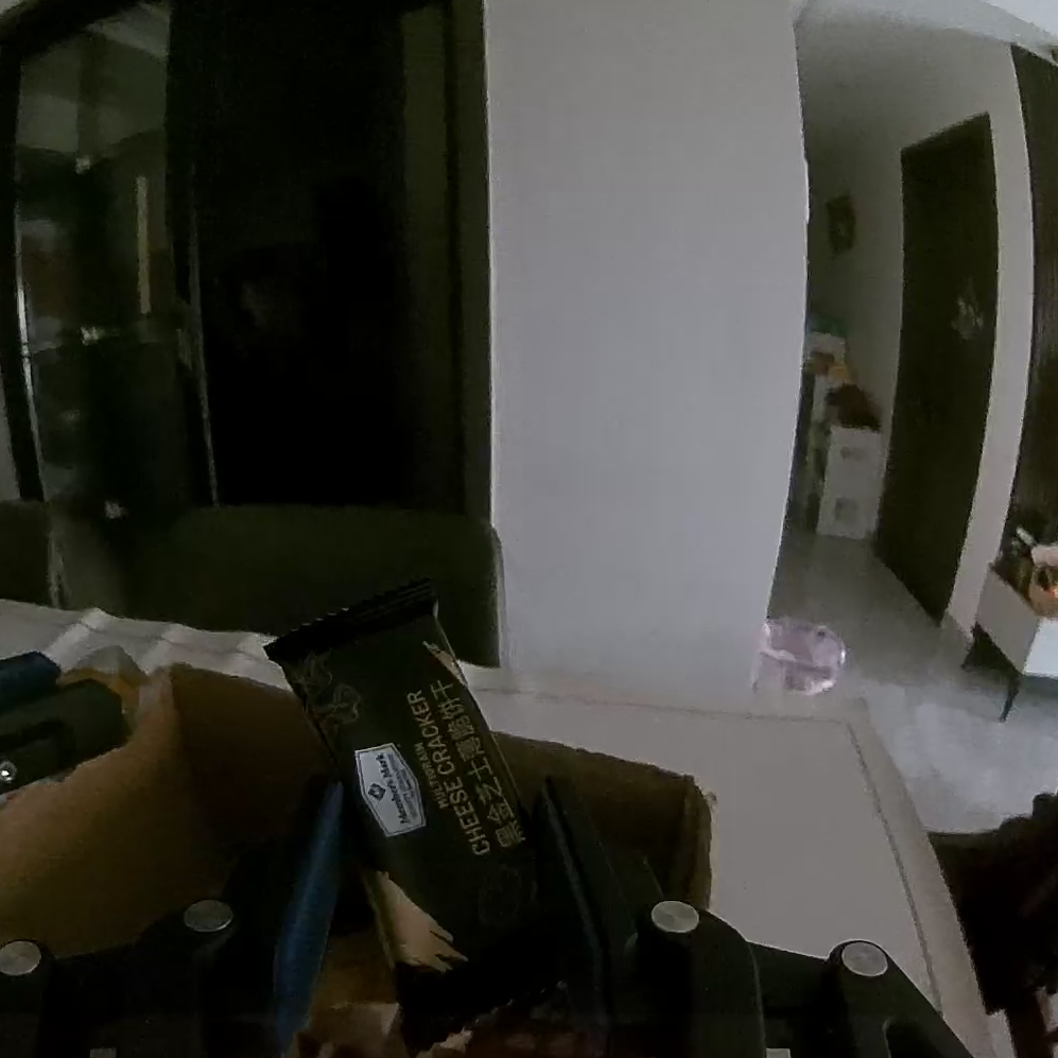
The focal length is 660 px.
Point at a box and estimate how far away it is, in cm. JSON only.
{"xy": [85, 860], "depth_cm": 22.7}
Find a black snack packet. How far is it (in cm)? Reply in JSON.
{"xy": [432, 797], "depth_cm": 11.6}
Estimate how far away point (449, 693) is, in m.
0.13
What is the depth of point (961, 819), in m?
1.21
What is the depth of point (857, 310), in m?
2.79
